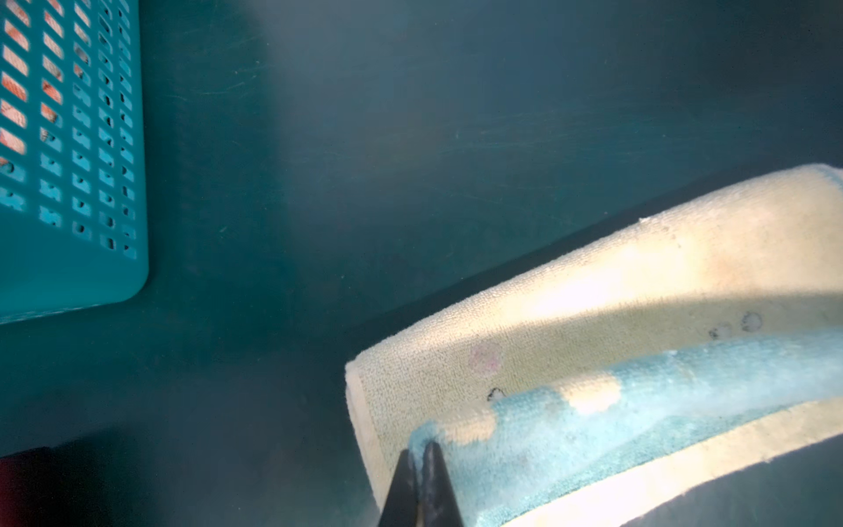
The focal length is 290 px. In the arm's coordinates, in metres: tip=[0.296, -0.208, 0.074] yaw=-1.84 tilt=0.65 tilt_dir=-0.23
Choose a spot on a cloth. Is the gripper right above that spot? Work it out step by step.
Cloth: at (727, 268)
Where the gripper would land: (417, 418)
Gap right in the picture ≈ 0.165 m
Gap up in the picture ≈ 0.070 m
Picture right, in the arm's axes = (cos(yaw), sin(yaw)) = (cos(-1.84), sin(-1.84)) = (-0.266, -0.964)
Picture up, in the arm's axes = (-sin(yaw), cos(yaw)) = (0.964, -0.266)
Move = gap right × picture right + gap up × picture up = 0.165 × (-0.266, -0.964) + 0.070 × (0.964, -0.266) = (0.024, -0.178) m
Target = tip + move = (0.296, -0.208) + (0.024, -0.178) = (0.320, -0.386) m
Length of the move = √(0.024² + (-0.178)²) = 0.180 m
Lined up (within 0.02 m)? 0.180 ≥ 0.02, so no
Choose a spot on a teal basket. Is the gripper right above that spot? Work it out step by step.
Teal basket: at (74, 253)
Where the gripper would land: (417, 418)
Gap right in the picture ≈ -0.144 m
Gap up in the picture ≈ 0.071 m
Picture right, in the arm's axes = (cos(yaw), sin(yaw)) = (cos(-1.84), sin(-1.84)) = (-0.266, -0.964)
Picture up, in the arm's axes = (-sin(yaw), cos(yaw)) = (0.964, -0.266)
Move = gap right × picture right + gap up × picture up = -0.144 × (-0.266, -0.964) + 0.071 × (0.964, -0.266) = (0.107, 0.120) m
Target = tip + move = (0.296, -0.208) + (0.107, 0.120) = (0.403, -0.088) m
Length of the move = √(0.107² + 0.120²) = 0.161 m
Lined up (within 0.02 m)? 0.161 ≥ 0.02, so no
